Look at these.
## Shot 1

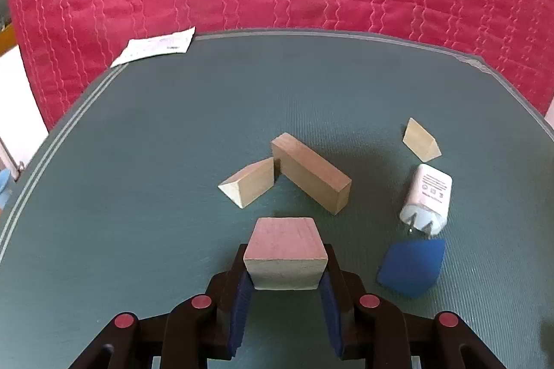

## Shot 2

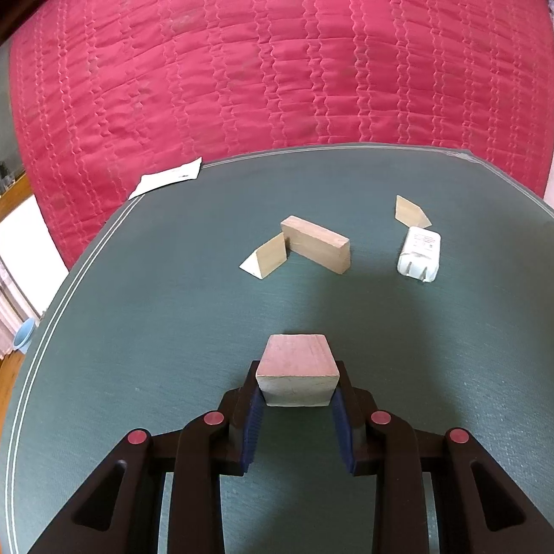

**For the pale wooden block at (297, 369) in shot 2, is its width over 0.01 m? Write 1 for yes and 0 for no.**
1

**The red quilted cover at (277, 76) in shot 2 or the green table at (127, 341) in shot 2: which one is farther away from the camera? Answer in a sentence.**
Of the red quilted cover at (277, 76) in shot 2 and the green table at (127, 341) in shot 2, the one with the larger depth is the red quilted cover.

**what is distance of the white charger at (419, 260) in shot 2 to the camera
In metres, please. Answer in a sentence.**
The white charger at (419, 260) in shot 2 is at a depth of 0.175 m.

